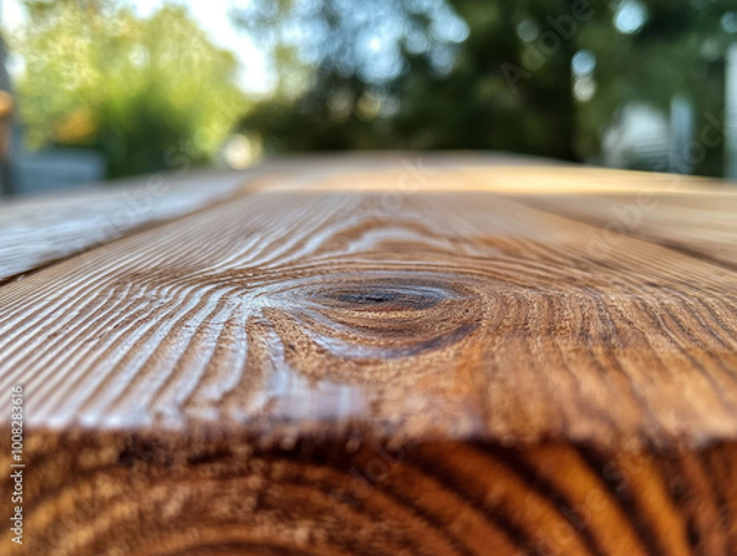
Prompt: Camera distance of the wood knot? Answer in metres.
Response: 0.215 meters

